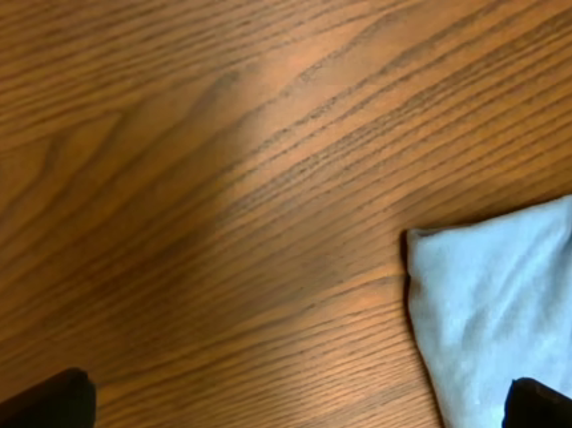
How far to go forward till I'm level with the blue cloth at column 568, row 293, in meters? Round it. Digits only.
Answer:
0.14
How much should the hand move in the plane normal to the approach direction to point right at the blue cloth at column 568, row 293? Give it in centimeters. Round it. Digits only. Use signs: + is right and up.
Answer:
(+15, -6)
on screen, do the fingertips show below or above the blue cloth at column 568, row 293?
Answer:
below
